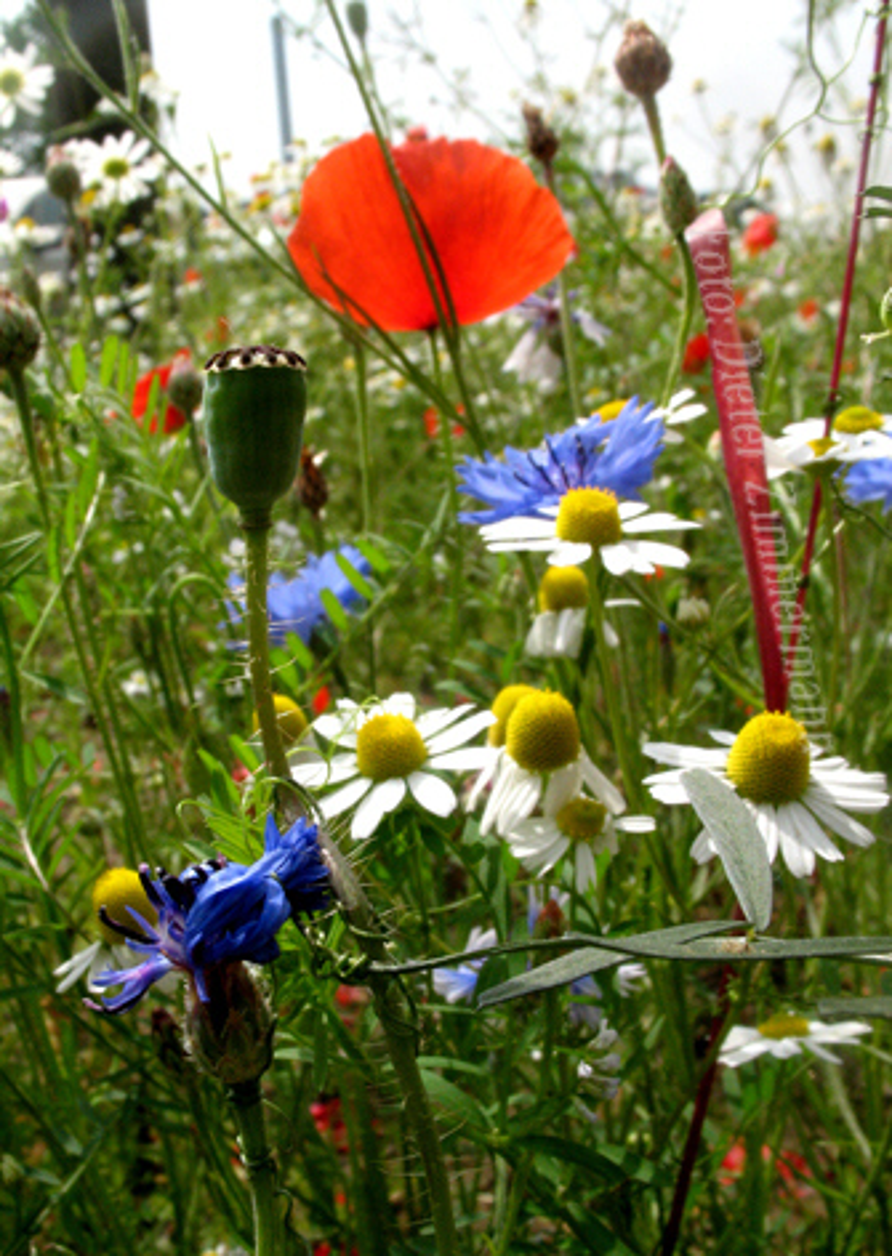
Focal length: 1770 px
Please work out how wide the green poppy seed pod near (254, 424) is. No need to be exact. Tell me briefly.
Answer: Just about 1 cm.
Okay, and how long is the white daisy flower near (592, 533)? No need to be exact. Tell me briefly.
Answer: About 3 cm.
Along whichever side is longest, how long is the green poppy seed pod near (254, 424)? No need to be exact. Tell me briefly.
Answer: Around 2 cm, longest side.
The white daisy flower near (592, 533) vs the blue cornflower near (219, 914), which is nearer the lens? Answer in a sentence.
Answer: The blue cornflower is nearer the lens.
